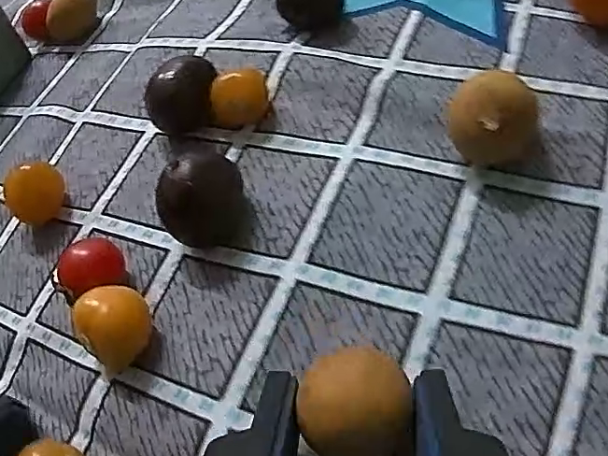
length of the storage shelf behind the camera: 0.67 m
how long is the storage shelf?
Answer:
0.67 m
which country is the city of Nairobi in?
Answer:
Nairobi is in Kenya.
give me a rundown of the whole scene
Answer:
Round, fruit-like items in orange, red, tan and dark purple-brown are scattered over a gray cloth with a white grid pattern. A gripper at the bottom edge has a tan-orange round item between its dark fingers. Part of a blue shape shows at the top.
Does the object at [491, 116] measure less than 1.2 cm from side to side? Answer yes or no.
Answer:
no
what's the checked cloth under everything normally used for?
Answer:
A cloth like that is normally used to cover and protect a surface such as a table.
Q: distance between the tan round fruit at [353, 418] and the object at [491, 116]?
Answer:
approx. 8.6 cm
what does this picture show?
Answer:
A gripper's view of small round fruit-like objects spread out on a gray and white checked cloth.
